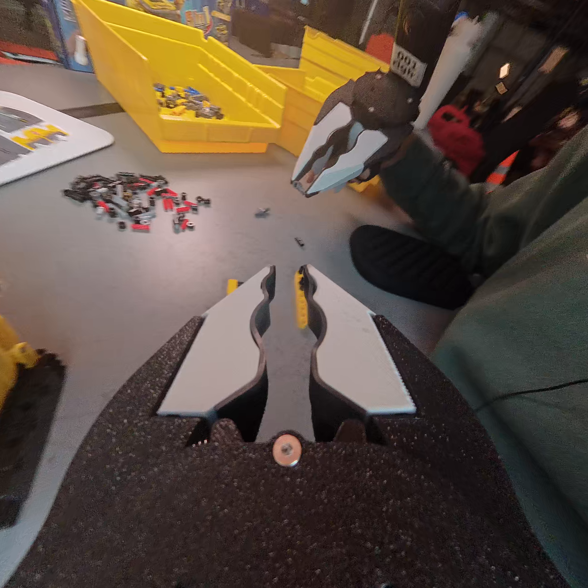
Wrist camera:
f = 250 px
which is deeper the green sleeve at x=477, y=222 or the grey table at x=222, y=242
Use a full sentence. Between the green sleeve at x=477, y=222 and the grey table at x=222, y=242, the object deeper in the scene is the green sleeve.
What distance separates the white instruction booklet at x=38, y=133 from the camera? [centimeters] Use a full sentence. Along the camera's viewing axis, the white instruction booklet at x=38, y=133 is 28.2 cm out.
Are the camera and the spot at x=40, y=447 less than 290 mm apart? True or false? True
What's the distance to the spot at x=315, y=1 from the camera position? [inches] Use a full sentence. From the lens, the spot at x=315, y=1 is about 144.5 in away.
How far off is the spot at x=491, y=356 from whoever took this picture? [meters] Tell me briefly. The depth of the spot at x=491, y=356 is 0.202 m.
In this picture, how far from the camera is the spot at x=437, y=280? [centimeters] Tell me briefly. The depth of the spot at x=437, y=280 is 32.6 cm.
